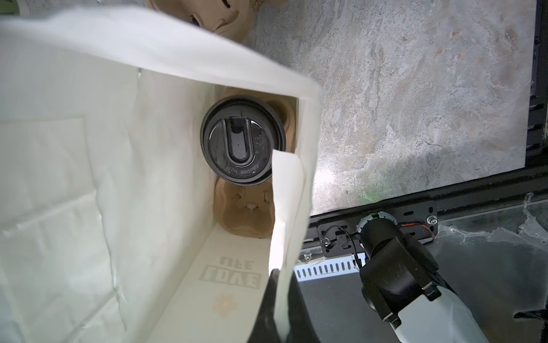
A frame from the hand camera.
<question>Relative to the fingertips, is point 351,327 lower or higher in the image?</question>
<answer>Lower.</answer>
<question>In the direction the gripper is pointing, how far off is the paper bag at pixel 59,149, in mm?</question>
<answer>20 mm.</answer>
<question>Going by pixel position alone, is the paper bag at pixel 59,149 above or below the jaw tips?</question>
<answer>Above.</answer>
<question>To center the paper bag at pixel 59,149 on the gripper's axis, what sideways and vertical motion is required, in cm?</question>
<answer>10.2 cm left, then 5.6 cm up.</answer>
